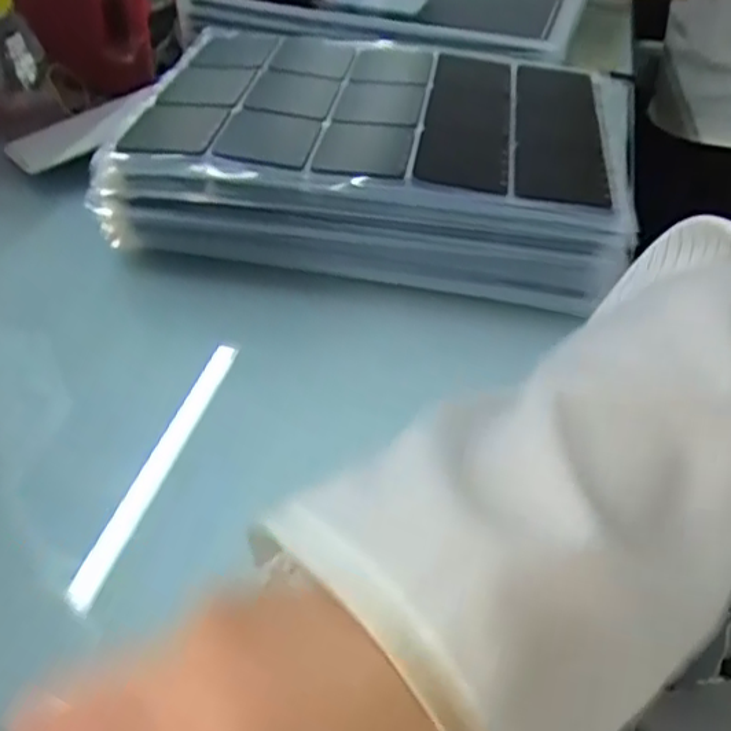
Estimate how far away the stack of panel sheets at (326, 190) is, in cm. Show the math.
Edge pixels: (96, 152), (634, 234)
Real size ≈ 33.5 cm
Size in pixels = sqrt((634 - 96)^2 + (234 - 152)^2) = 544 px
Focal length ≈ 770 px
Depth = focal length * real size / size in pixels = 770 * 33.5 / 544 = 47.4 cm
